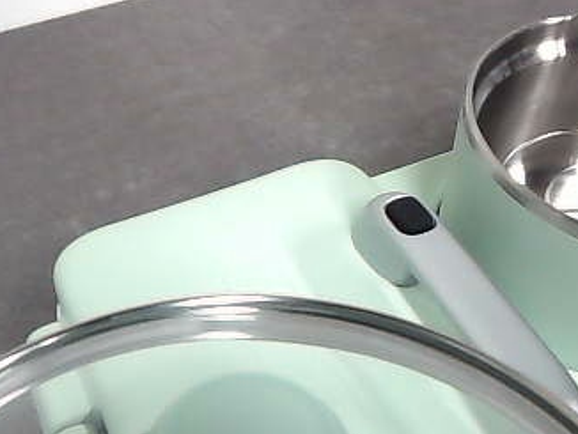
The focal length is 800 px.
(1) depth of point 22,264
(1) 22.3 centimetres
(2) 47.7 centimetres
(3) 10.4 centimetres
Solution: (2)
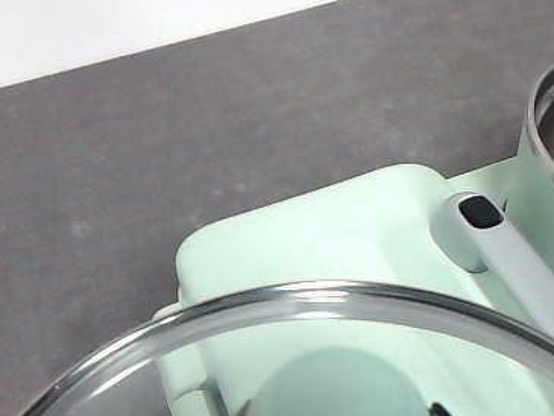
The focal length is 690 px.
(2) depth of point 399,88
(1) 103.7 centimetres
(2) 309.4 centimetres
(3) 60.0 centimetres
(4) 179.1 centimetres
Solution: (3)
